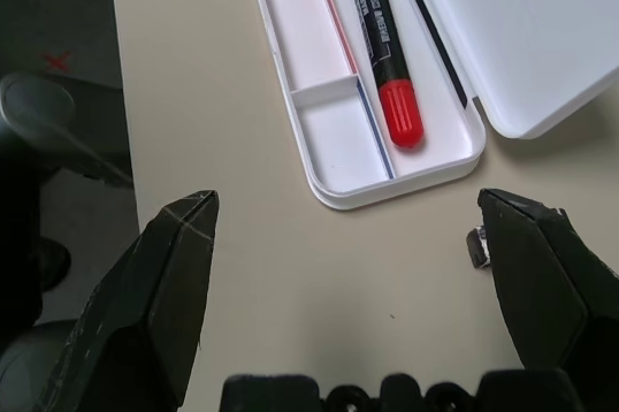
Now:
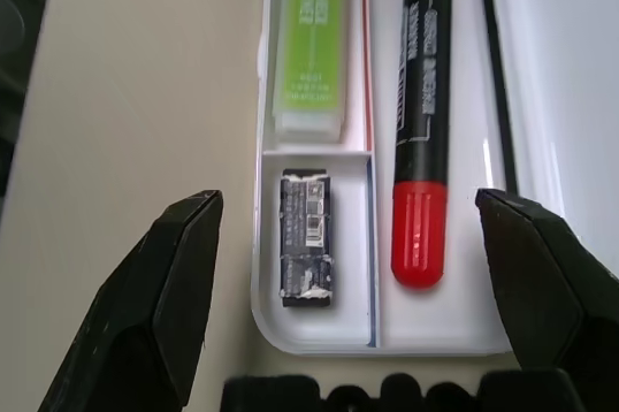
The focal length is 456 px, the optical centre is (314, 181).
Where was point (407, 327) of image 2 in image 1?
[411, 168]
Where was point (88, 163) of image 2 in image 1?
[177, 136]
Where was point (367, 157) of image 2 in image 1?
[355, 77]
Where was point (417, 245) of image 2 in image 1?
[402, 117]
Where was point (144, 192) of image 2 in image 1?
[220, 142]
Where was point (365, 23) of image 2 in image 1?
[330, 3]
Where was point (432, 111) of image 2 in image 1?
[388, 39]
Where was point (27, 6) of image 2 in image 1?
[67, 86]
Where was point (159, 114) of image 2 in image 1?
[214, 95]
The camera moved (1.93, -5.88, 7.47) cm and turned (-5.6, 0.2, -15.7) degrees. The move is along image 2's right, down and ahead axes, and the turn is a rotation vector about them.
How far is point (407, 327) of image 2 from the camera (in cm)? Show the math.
Match in image 1: (411, 168)
Lens distortion: small
Corrected for the turn = (411, 168) rotated by (5.6, -0.2, 15.7) degrees = (416, 150)
Shift in y = 150 - 327 = -177 px
Pixels from centre = 150 - 181 = -31 px
Depth = (focal length * move down - pixels from centre * move ahead) / shift = (456 * (-5.88) - (-31) * 7.47) / (-177) = (-2681.28 - (-231.57)) / (-177) = -2449.71 / (-177) = 13.8 cm
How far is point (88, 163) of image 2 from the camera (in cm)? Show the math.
Match in image 1: (177, 136)
Lens distortion: small
Corrected for the turn = (177, 136) rotated by (5.6, -0.2, 15.7) degrees = (197, 54)
Shift in x = 197 - 88 = 109 px
Pixels from centre = 197 - 314 = -117 px
Depth = (focal length * move right - pixels from centre * move ahead) / shift = (456 * 1.93 - (-117) * 7.47) / 109 = (880.08 - (-873.99)) / 109 = 1754.07 / 109 = 16.1 cm
